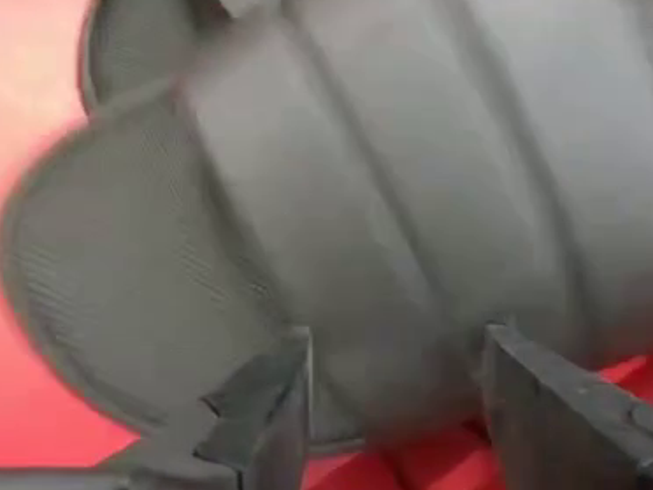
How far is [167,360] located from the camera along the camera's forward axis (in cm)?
15.6

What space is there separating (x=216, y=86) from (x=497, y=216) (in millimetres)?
67

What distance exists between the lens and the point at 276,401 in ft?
0.24

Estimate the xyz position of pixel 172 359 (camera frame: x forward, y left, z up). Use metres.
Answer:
(0.156, 0.042, -0.031)

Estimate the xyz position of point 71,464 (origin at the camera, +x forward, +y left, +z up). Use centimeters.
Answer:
(21.4, 9.7, -8.3)

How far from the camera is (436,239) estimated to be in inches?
4.75

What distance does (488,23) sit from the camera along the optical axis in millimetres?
110

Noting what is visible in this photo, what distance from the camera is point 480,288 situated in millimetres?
122

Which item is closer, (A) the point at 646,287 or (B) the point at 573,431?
(B) the point at 573,431

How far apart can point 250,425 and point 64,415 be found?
0.18 m

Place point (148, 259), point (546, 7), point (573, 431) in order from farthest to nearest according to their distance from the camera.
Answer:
1. point (148, 259)
2. point (546, 7)
3. point (573, 431)

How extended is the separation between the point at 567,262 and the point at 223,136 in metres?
0.08

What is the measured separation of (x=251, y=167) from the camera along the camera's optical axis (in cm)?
12.7

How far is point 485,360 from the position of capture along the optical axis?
0.10 m

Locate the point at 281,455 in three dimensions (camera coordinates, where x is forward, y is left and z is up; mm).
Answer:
(75, 6, -28)

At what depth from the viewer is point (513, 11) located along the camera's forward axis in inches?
4.33

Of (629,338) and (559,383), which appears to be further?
(629,338)

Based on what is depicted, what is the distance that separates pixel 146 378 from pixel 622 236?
0.12 meters

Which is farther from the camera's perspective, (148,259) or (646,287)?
(148,259)

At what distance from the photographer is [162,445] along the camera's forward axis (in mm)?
61

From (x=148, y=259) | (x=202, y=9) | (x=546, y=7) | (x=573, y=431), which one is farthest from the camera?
(x=202, y=9)

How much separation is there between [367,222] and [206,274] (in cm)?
5.3
